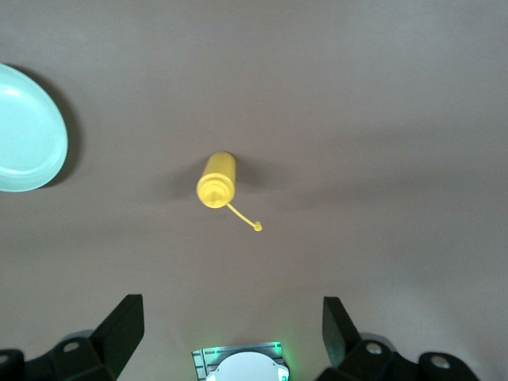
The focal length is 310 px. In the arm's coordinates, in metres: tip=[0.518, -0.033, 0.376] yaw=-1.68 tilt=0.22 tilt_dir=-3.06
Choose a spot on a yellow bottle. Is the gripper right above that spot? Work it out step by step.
Yellow bottle: pixel (216, 184)
Where the gripper would land: (237, 154)
Gap right in the picture: about -0.026 m
Gap up in the picture: about -0.005 m
Picture right, in the arm's axes = (cos(yaw), sin(yaw)) = (cos(-1.68), sin(-1.68)) = (-0.109, -0.994)
Picture up, in the arm's axes = (-sin(yaw), cos(yaw)) = (0.994, -0.109)
Move = gap right * picture right + gap up * picture up = -0.026 * (-0.109, -0.994) + (-0.005) * (0.994, -0.109) = (-0.002, 0.026) m
Goal = tip + move = (0.518, -0.033) + (-0.002, 0.026) = (0.516, -0.007) m
Distance to move = sqrt((-0.002)^2 + 0.026^2) = 0.026 m
Lined up (within 0.02 m)? 0.026 >= 0.02, so no
